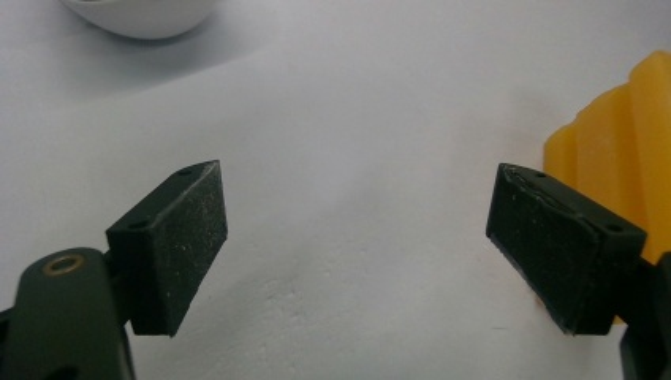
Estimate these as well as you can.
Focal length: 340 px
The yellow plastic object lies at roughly 0.145 m from the camera.
